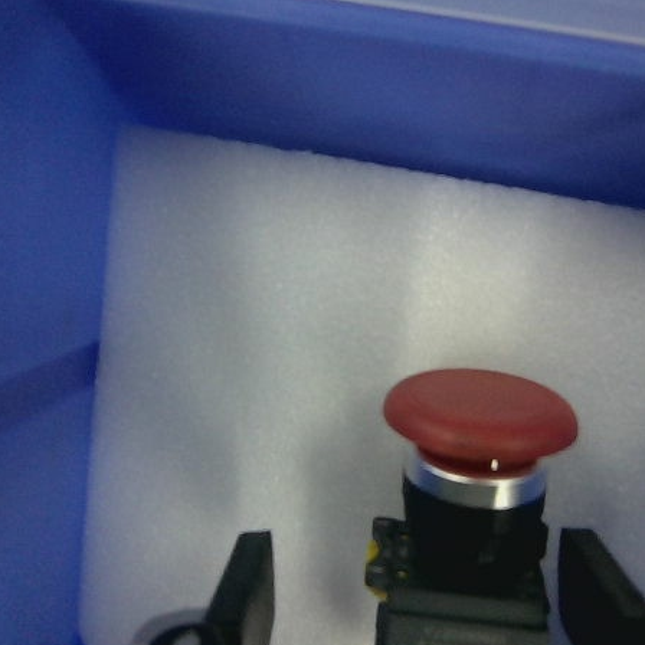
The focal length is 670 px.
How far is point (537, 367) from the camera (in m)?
0.156
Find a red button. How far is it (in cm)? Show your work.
Location: (475, 422)
Opposite edges: (385, 416), (576, 430)
Size in the image = √((576 - 385)² + (430 - 416)²) = 192 px
Actual size ≈ 4.0 cm
Depth = focal length · actual size / size in the image = 670 · 4.0 / 192 = 14.0 cm
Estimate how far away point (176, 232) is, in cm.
15.7
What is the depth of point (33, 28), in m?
0.115
